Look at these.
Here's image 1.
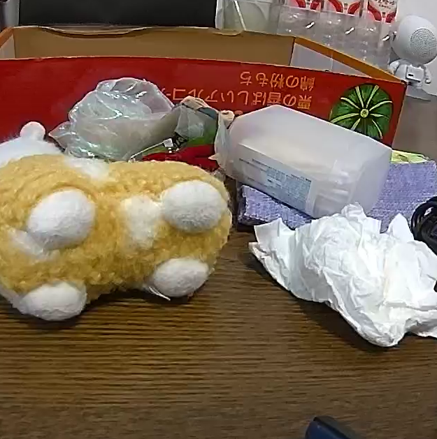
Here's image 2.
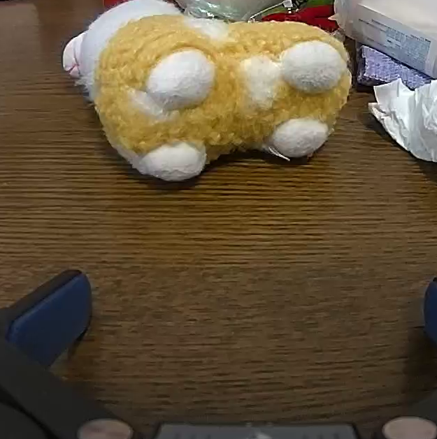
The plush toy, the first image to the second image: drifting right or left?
Right.
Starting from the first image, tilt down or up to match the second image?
Down.
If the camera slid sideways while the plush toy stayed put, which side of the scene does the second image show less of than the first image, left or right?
Right.
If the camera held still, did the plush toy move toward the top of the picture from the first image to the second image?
Yes.
